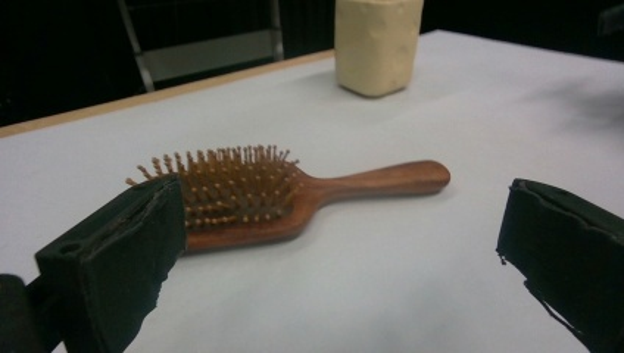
Query: distance from the spot at 481,277 to the spot at 543,286? Use inches.
Result: 4.9
Query: For the spot at 471,272 and the spot at 66,286, which is farther from the camera?
Result: spot at 471,272
Query: Quick one: depth of the spot at 481,277? Use inches.
Result: 7.4
Query: Looking at this photo, what's the depth of the spot at 417,319? Use inches.
Result: 6.6
Query: is the spot at 543,286 more distant from the lens than the spot at 278,105
(Y/N)
Result: N.
